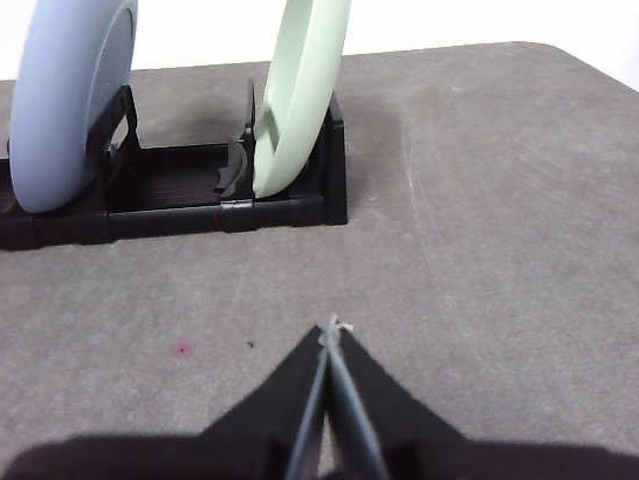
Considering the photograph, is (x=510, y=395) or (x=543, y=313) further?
(x=543, y=313)

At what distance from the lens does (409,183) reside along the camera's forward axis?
0.426m

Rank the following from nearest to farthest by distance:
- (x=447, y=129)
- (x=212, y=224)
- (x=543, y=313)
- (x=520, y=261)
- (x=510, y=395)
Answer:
(x=510, y=395) → (x=543, y=313) → (x=520, y=261) → (x=212, y=224) → (x=447, y=129)

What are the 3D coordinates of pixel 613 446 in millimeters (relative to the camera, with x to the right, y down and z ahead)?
(129, 91, 229)

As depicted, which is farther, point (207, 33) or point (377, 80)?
point (207, 33)

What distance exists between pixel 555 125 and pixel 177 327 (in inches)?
15.68

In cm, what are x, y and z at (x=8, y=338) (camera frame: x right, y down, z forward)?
(-17.4, 5.6, 30.3)

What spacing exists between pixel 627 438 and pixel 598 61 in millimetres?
678

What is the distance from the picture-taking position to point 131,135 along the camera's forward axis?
43.9 cm

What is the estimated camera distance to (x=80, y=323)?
0.311 m

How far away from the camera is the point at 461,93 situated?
587 mm

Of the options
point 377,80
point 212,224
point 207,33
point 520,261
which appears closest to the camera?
point 520,261

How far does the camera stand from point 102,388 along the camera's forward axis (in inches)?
10.71

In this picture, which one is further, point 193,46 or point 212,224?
point 193,46

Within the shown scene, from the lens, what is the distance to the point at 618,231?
357 mm

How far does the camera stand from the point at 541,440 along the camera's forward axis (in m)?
0.234

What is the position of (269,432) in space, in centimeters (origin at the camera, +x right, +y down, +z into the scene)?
(-0.7, 2.9, 8.0)

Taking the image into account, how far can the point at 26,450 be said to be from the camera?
0.800 feet

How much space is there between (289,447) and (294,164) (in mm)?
272

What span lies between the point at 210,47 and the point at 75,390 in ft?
1.768

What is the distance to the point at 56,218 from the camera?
0.365m

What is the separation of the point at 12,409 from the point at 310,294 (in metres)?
0.164

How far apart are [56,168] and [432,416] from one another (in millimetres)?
301
